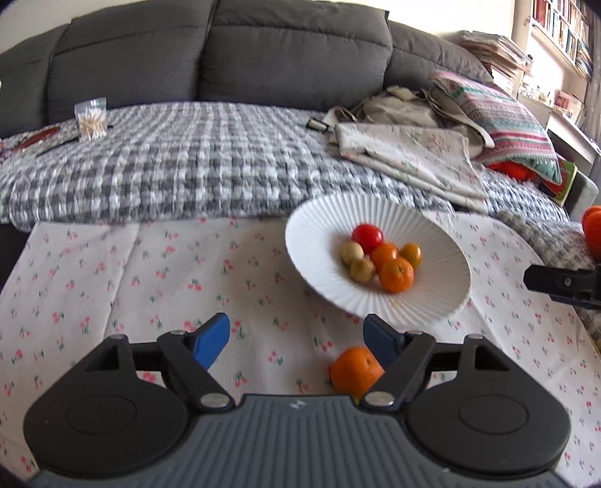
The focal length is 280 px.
The real width of the red tomato @ (367,235) is roughly 3.4 centimetres.
In this photo, of the bowl and the cherry-print cloth, the more distant one is the bowl.
Between the yellow-orange tomato @ (411,254) and the dark grey sofa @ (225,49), the one that comes first in depth is the yellow-orange tomato.
Checking the striped cushion against the grey checked blanket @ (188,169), the one with less depth is the grey checked blanket.
